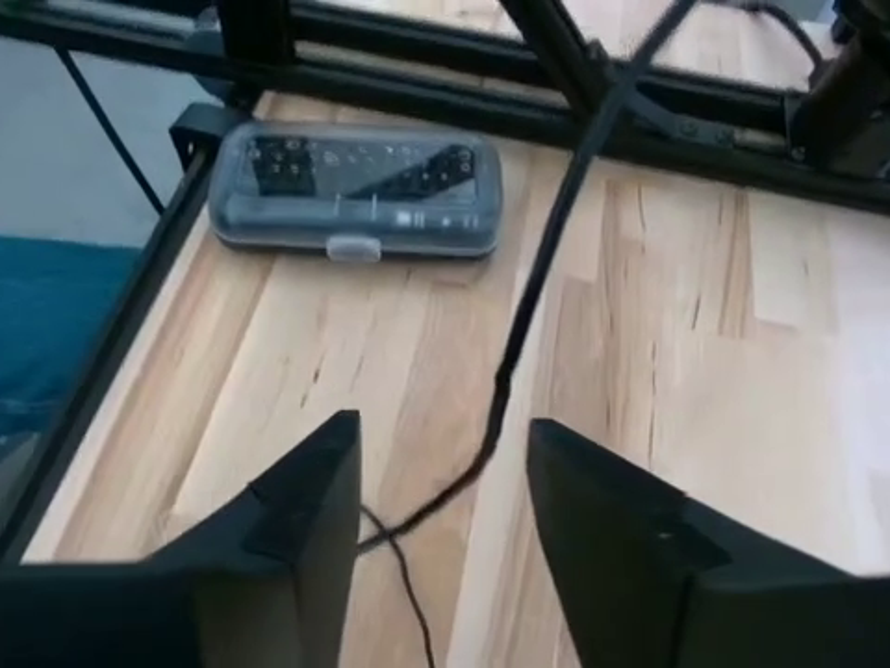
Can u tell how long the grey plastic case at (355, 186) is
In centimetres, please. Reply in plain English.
I'd guess 15.7 cm.
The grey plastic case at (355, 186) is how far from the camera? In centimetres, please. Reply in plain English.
Roughly 32.1 cm from the viewpoint.
